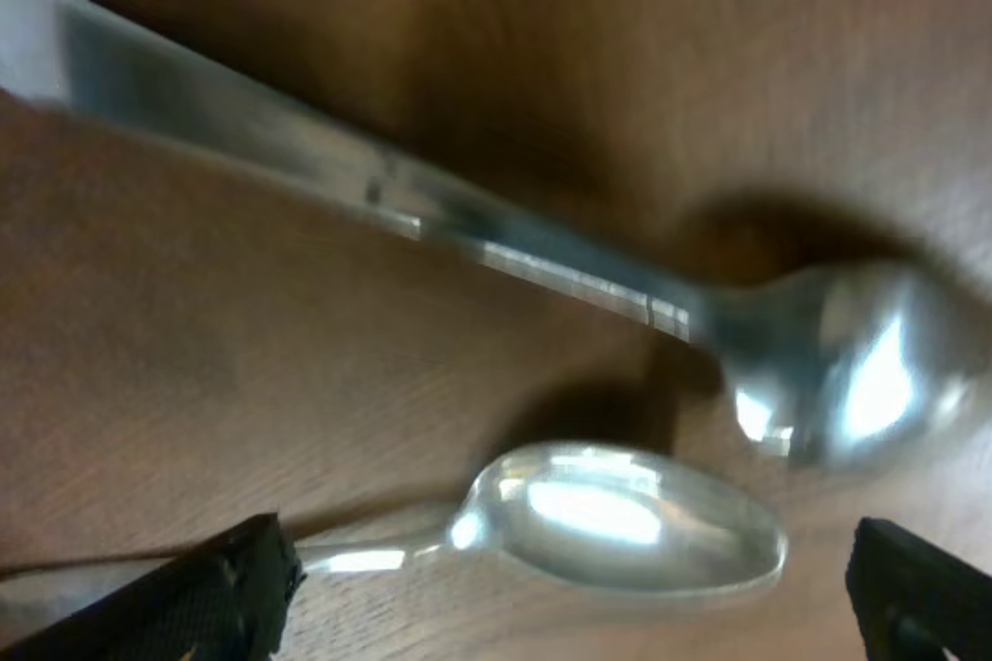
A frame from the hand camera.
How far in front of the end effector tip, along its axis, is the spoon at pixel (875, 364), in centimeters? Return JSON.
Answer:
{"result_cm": 2.3}
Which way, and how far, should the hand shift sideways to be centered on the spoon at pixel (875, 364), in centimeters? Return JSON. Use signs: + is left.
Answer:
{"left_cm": -5.6}
